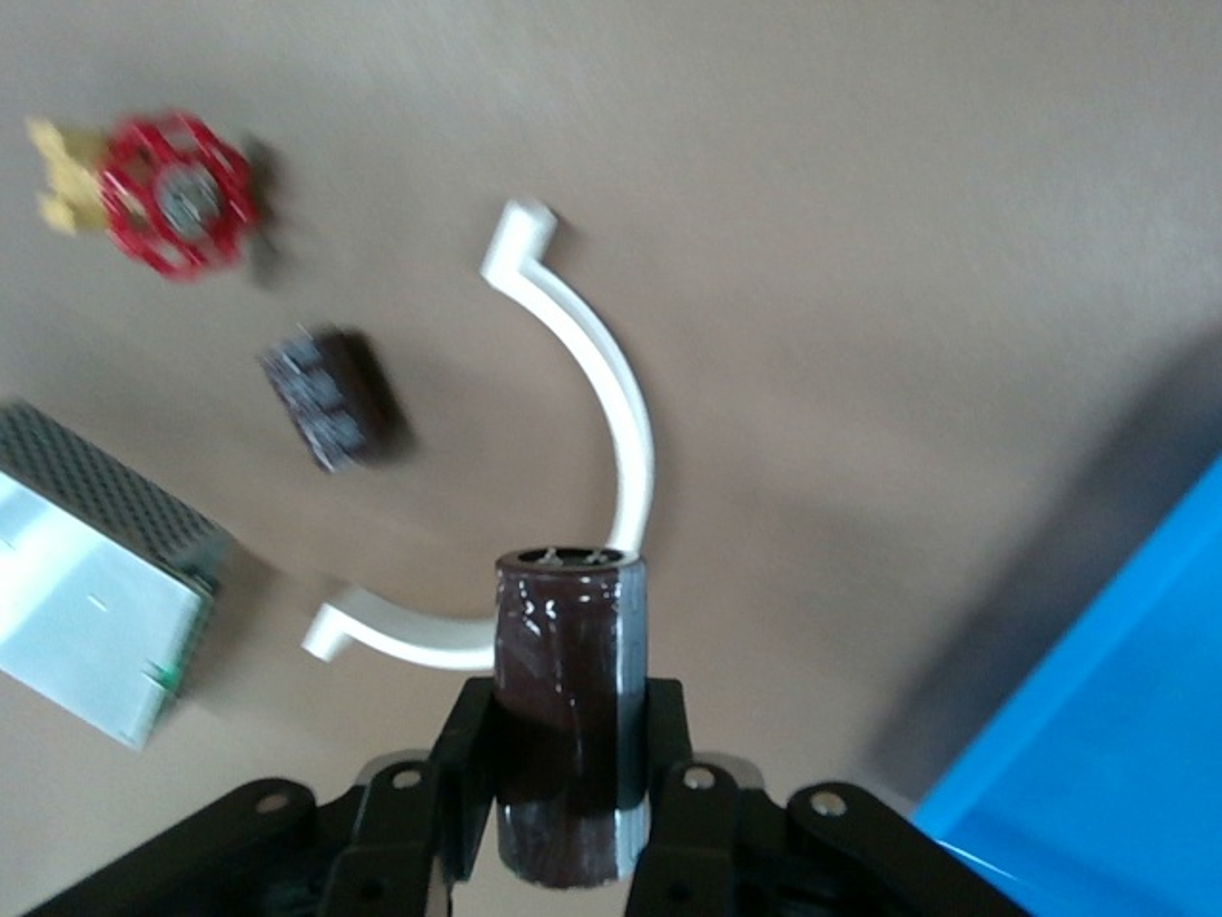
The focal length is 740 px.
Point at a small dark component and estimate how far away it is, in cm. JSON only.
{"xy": [337, 398], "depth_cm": 26.0}
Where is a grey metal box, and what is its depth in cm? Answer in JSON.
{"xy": [84, 595], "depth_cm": 29.4}
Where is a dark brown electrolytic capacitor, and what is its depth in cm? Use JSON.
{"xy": [569, 719], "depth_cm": 13.5}
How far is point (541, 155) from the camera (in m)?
0.244
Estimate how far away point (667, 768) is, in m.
0.124
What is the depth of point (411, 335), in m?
0.274
